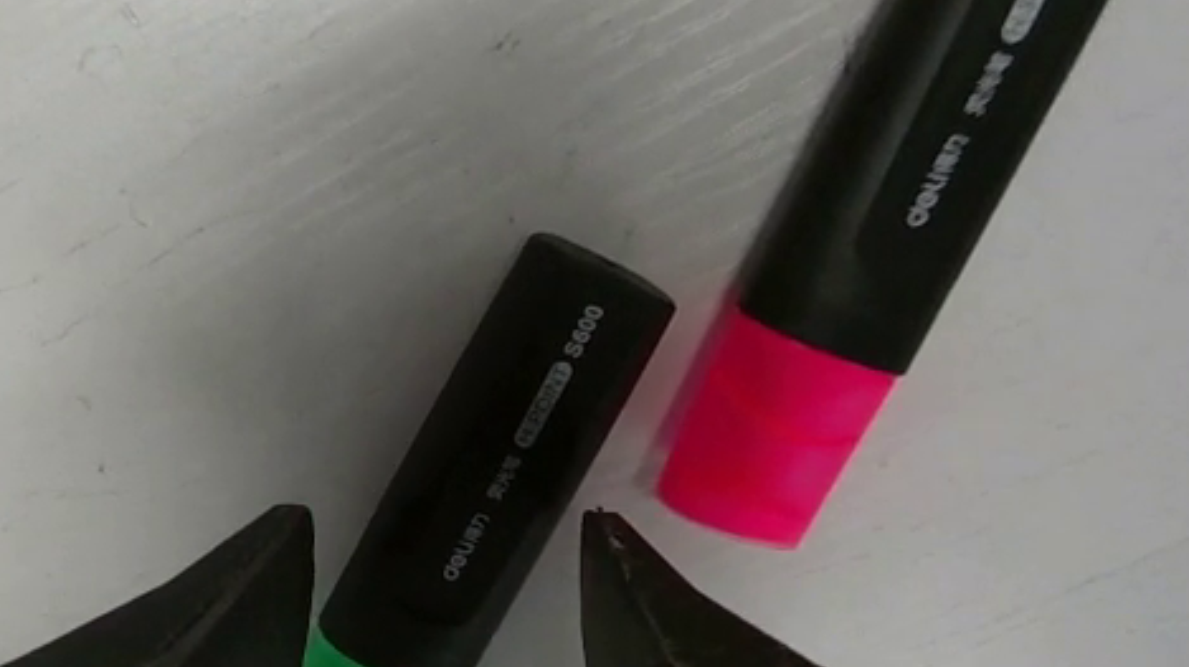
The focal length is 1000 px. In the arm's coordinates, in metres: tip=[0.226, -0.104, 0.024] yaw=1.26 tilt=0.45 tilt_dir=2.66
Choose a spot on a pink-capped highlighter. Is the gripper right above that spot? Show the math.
Pink-capped highlighter: at (903, 183)
Spot straight below the gripper: (441, 526)
Error right in the picture ≈ 0.061 m
Error up in the picture ≈ 0.052 m
Picture right, in the arm's axes = (cos(yaw), sin(yaw)) = (cos(1.26), sin(1.26)) = (0.306, 0.952)
Picture up, in the arm's axes = (-sin(yaw), cos(yaw)) = (-0.952, 0.306)
Move = error right · picture right + error up · picture up = 0.061 · (0.306, 0.952) + 0.052 · (-0.952, 0.306) = (-0.031, 0.074) m
Target = tip + move = (0.226, -0.104) + (-0.031, 0.074) = (0.195, -0.030) m
Length of the move = √((-0.031)² + 0.074²) = 0.080 m
Lined up (within 0.02 m)? 0.080 ≥ 0.02, so no
